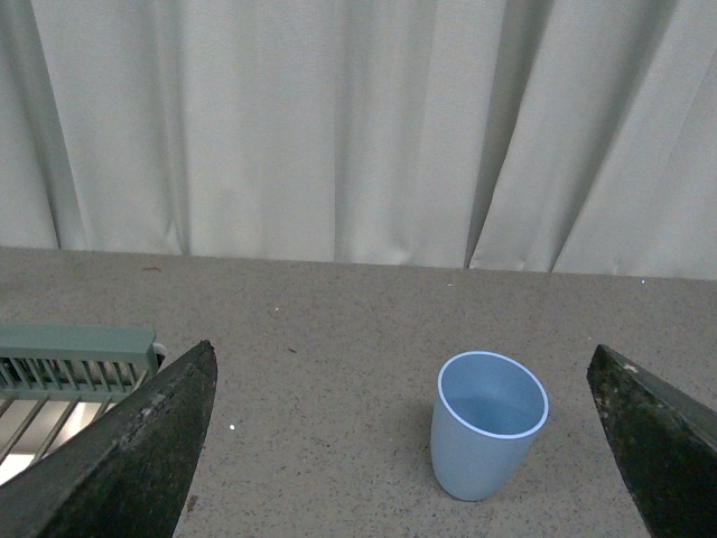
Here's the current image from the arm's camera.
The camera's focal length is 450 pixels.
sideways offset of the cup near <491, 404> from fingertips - Right by 0.100 m.
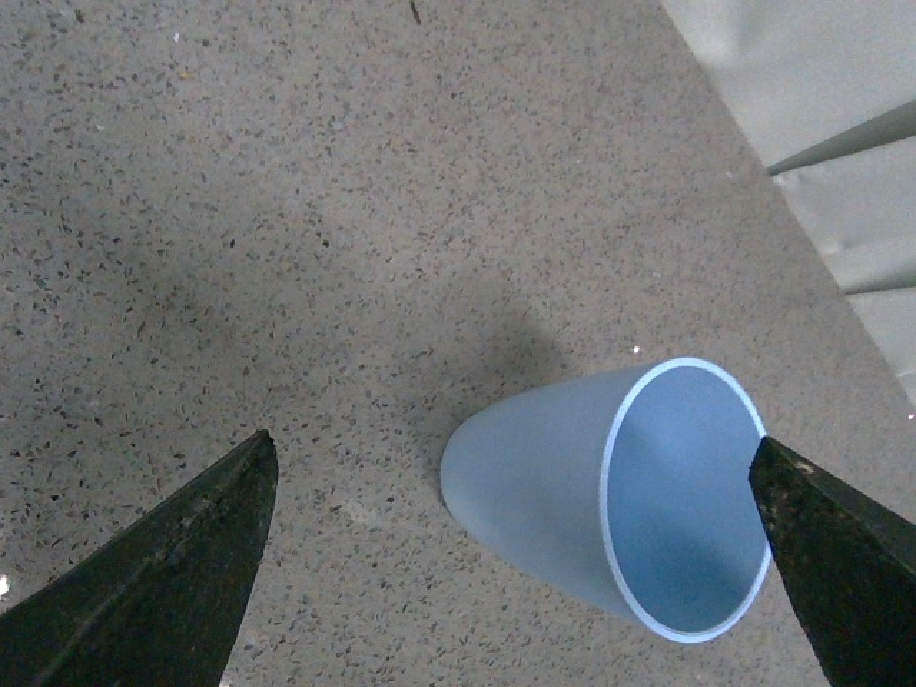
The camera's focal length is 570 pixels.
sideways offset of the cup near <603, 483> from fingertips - Right by 0.026 m.
